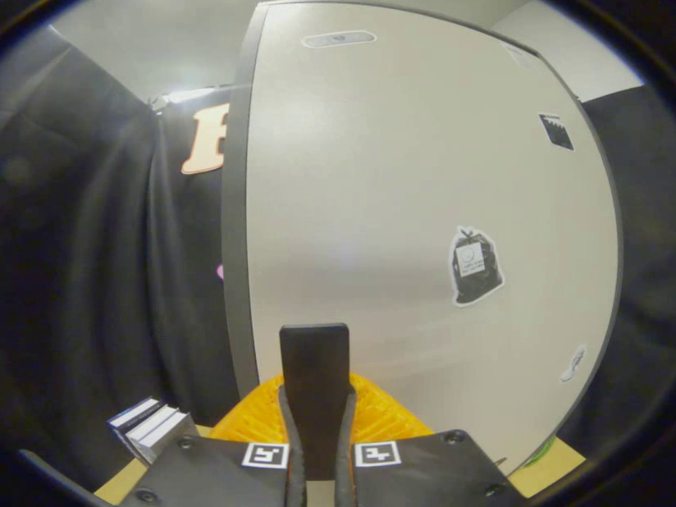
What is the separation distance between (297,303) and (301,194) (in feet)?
0.229

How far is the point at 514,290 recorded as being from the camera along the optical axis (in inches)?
5.85

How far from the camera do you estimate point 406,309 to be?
0.145m

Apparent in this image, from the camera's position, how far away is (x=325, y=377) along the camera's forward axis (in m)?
0.106

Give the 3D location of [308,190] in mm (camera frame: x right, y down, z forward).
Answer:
(-16, -40, 146)

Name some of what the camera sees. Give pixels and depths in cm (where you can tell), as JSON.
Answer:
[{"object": "black bag-shaped sticker", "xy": [476, 267], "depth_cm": 14.7}, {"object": "floor", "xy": [125, 481]}, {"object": "little black square sticker", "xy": [554, 130]}, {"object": "shoe cabinet door", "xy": [413, 203], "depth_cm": 14.8}]

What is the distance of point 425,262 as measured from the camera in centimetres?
14.7

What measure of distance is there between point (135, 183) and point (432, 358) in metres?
0.942

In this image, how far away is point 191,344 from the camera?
717 mm

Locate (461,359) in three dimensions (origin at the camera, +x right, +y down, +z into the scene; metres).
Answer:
(0.081, 0.077, 0.148)

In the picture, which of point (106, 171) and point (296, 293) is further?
point (106, 171)

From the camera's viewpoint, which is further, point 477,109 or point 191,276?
point 191,276

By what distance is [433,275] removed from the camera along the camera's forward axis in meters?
0.147

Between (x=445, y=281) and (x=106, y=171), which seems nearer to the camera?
(x=445, y=281)

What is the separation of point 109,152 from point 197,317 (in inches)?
25.90

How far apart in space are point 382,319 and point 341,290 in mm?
30

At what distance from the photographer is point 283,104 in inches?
5.82

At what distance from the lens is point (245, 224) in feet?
0.482
